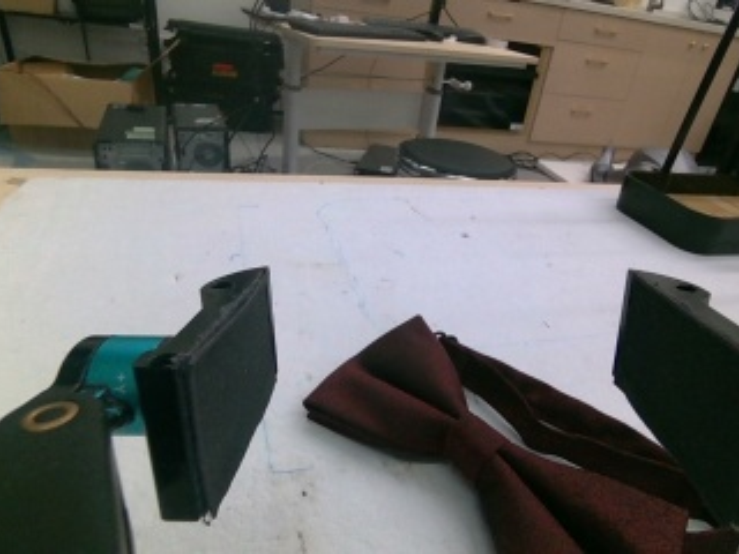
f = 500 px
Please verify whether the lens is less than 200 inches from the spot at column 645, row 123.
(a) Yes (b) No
a
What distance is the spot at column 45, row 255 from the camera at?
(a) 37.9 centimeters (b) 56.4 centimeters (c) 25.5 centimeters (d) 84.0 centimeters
c
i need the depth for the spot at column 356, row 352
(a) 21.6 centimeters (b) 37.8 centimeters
a
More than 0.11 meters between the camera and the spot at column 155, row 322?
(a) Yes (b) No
a
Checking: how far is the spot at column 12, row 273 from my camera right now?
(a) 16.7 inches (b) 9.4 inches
b
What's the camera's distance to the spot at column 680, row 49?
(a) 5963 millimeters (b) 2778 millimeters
b
